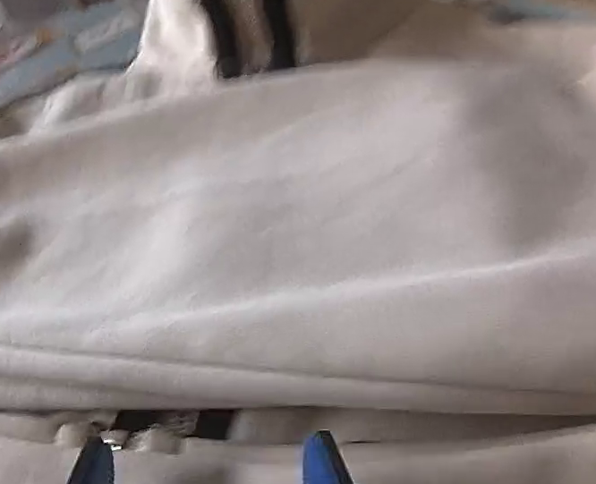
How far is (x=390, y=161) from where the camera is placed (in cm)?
19.3

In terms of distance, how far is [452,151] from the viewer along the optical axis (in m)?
0.18

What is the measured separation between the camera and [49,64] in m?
0.41

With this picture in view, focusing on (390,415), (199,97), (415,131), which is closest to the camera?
(390,415)

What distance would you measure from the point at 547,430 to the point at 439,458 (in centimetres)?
3.3

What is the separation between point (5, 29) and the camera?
128.0cm

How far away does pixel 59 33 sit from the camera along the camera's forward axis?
46.8cm

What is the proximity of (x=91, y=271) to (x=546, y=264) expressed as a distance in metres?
0.16

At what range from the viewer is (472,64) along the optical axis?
225mm

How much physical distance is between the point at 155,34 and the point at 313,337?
0.776 ft

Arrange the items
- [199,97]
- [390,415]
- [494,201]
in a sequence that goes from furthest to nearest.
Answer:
1. [199,97]
2. [494,201]
3. [390,415]

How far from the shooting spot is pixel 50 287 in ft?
0.66

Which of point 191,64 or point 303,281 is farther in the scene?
point 191,64

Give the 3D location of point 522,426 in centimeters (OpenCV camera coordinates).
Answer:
(6.0, 4.6, 13.0)

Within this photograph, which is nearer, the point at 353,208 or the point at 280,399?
the point at 280,399

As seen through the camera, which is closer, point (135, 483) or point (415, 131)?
point (135, 483)

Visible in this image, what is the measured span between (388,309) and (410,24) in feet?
0.63

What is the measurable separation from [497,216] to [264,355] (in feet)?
0.27

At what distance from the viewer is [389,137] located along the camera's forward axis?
201 millimetres

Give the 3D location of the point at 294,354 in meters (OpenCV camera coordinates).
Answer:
(-0.001, 0.028, 0.137)

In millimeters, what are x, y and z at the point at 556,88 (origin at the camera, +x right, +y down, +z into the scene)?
(110, -67, 208)

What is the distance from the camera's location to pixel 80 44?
42.5 centimetres

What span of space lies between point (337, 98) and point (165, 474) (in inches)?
6.45
